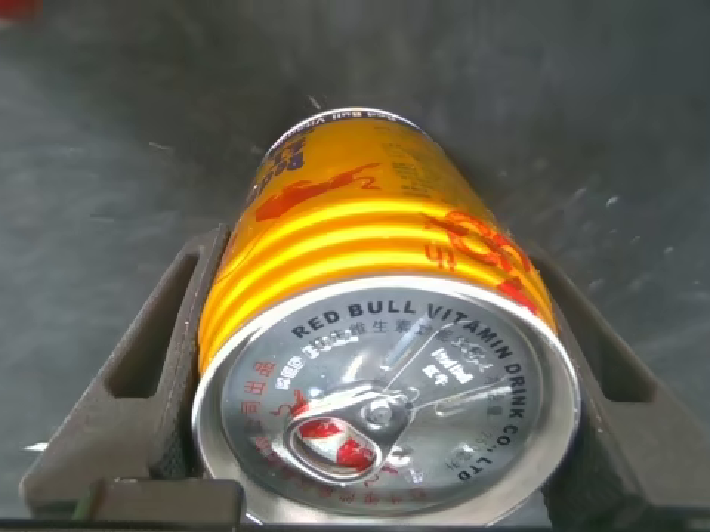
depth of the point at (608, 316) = 0.18 m
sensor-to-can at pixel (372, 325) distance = 0.07 m
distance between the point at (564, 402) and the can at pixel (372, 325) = 0.03 m
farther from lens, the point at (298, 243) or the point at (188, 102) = the point at (188, 102)
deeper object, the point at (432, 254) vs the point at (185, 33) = the point at (185, 33)
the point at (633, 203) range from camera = 0.16 m
